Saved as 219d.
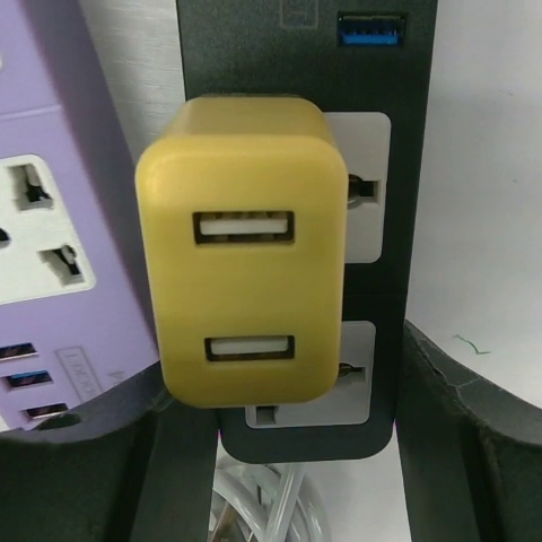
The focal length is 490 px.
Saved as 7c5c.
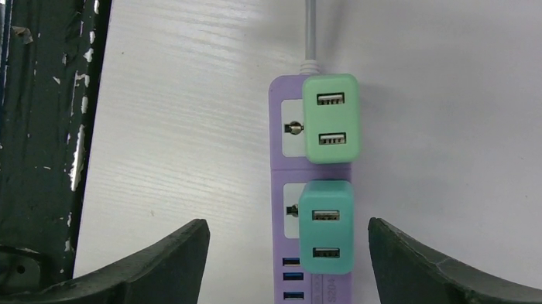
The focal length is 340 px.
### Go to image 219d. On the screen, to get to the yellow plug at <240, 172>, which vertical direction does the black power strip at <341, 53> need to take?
down

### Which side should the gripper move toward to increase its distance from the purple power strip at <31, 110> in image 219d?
right

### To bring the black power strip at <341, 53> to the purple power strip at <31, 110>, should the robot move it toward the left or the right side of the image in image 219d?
left

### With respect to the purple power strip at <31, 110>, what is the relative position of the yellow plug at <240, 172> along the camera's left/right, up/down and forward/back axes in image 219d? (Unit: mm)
45 millimeters to the right, then 18 millimeters down, then 25 millimeters back

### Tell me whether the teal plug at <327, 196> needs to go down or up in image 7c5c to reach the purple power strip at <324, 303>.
down

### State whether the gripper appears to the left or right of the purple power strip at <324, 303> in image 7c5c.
left

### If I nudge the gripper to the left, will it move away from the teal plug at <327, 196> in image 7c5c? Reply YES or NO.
YES

